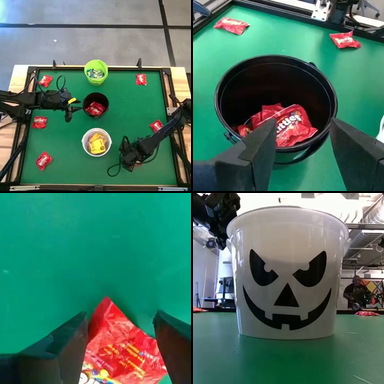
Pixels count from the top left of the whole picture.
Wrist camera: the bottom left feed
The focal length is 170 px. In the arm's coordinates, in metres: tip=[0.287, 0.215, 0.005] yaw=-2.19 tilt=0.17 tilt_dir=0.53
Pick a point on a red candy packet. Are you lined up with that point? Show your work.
Red candy packet: at (119, 347)
Where the gripper would land: (123, 317)
Gap right in the image ≈ -0.001 m
Gap up in the image ≈ -0.017 m
Image right, in the arm's axes = (cos(yaw), sin(yaw)) = (cos(-2.19), sin(-2.19)) = (-0.580, -0.814)
Image up, in the arm's axes = (-sin(yaw), cos(yaw)) = (0.814, -0.580)
Move = gap right × image right + gap up × image up = -0.001 × (-0.580, -0.814) + (-0.017) × (0.814, -0.580) = (-0.013, 0.011) m
New position = tip + move = (0.287, 0.215) + (-0.013, 0.011) = (0.274, 0.226) m
Distance to move = √((-0.013)² + 0.011²) = 0.017 m
Lined up (within 0.02 m)? 0.017 < 0.02, so yes
